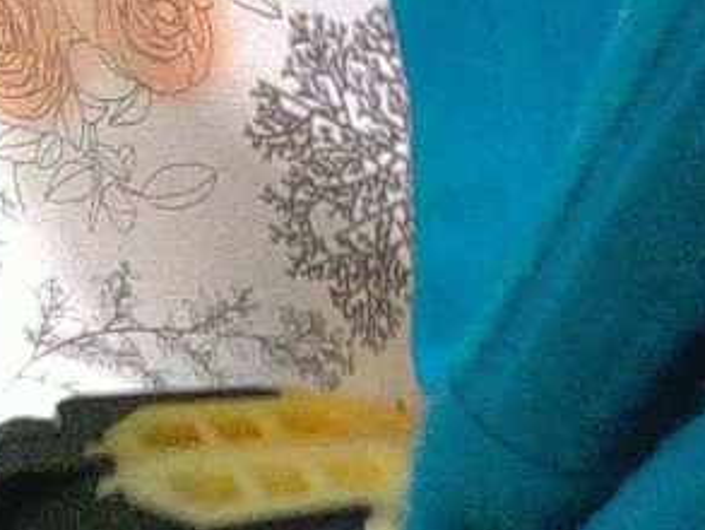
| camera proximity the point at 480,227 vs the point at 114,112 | the point at 480,227 |
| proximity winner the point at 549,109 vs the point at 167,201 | the point at 549,109 |
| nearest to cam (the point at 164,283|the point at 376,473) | the point at 376,473 |
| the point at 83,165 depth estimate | 196 millimeters |
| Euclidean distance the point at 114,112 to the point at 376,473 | 86 millimeters |
